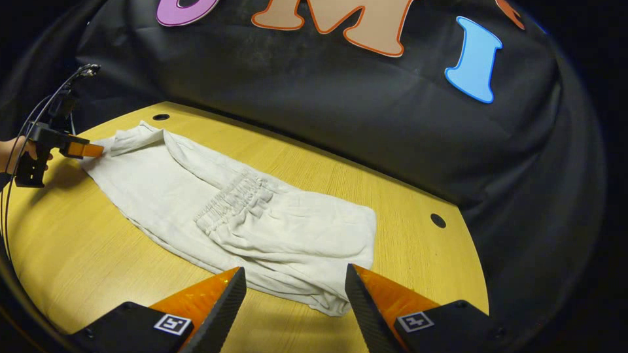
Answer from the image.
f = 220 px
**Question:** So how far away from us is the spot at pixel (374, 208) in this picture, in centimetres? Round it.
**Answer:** 44 centimetres

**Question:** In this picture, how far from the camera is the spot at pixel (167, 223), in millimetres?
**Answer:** 244 millimetres

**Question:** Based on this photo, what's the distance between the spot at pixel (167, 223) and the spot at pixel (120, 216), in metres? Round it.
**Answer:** 0.10 metres

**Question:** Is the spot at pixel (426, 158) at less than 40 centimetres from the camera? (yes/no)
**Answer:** no

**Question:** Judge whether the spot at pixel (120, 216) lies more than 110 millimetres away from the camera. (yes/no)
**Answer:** yes

